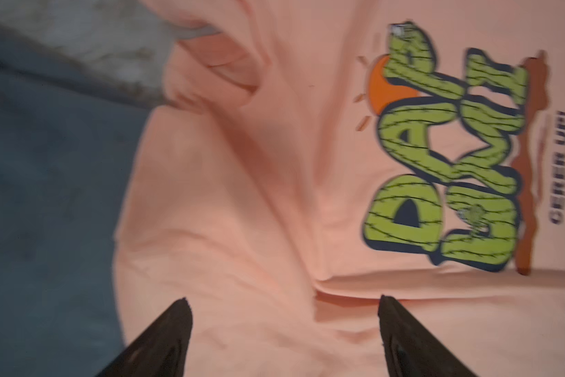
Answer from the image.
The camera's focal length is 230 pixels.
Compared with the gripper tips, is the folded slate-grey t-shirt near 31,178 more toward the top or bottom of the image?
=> top
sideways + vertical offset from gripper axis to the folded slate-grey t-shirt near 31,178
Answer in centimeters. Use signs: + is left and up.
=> [+15.5, +2.5]
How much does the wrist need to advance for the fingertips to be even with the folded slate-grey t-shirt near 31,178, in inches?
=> 2.7
